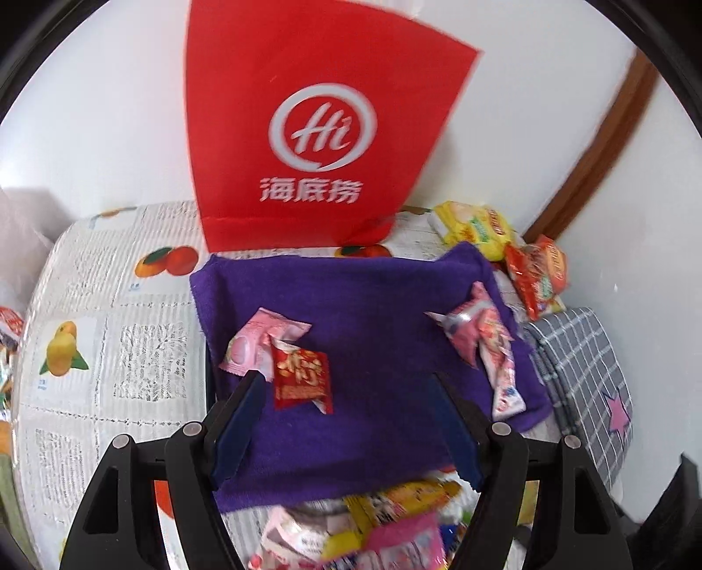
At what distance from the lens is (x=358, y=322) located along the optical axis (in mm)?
267

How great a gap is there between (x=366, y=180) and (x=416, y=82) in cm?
10.9

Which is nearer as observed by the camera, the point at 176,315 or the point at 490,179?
the point at 176,315

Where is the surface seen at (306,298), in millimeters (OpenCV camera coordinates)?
(-38, -5, 263)

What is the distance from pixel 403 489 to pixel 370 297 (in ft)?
0.63

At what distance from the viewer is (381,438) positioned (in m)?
0.21

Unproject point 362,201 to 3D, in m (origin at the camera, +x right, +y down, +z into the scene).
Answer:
(0.017, -0.105, 0.263)

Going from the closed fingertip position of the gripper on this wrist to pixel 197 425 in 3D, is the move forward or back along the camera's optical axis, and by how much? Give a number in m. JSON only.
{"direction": "back", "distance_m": 0.060}

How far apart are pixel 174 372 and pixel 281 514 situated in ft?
0.48

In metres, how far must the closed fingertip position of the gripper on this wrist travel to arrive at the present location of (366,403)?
0.11

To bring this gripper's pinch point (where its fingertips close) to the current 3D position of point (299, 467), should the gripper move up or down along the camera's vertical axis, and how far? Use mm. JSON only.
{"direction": "down", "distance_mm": 91}

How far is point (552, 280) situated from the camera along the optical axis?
351mm

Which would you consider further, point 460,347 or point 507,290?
point 507,290

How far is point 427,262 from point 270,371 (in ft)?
0.69

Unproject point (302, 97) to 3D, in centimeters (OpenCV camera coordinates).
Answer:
(-3.2, -15.1, 15.3)

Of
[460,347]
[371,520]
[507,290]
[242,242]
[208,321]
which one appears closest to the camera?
[371,520]

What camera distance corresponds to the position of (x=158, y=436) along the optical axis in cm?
16.2

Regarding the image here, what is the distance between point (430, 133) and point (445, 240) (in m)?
0.20

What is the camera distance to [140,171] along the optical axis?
251 millimetres

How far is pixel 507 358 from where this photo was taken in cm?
23.0

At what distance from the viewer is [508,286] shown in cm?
37.9

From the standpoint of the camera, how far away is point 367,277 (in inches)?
11.07

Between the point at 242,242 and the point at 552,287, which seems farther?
the point at 552,287

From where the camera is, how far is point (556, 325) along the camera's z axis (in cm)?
32.0

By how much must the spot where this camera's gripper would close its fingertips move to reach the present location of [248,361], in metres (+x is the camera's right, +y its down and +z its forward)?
(-0.077, 0.011, 0.069)

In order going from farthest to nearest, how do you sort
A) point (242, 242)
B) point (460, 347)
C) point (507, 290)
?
point (507, 290) > point (242, 242) > point (460, 347)

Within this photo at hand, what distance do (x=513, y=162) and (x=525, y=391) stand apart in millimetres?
394
